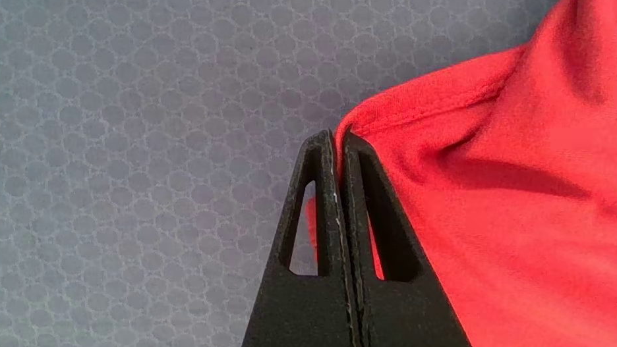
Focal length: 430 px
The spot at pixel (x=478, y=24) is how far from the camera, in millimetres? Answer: 156
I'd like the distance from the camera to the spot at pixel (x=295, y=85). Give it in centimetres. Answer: 15.5
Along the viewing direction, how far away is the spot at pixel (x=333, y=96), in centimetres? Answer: 15.7
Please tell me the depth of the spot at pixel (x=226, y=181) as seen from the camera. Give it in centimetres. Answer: 15.8
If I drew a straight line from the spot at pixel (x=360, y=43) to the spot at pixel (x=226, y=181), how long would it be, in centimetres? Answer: 7.0
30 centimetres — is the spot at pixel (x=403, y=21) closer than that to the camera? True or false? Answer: True
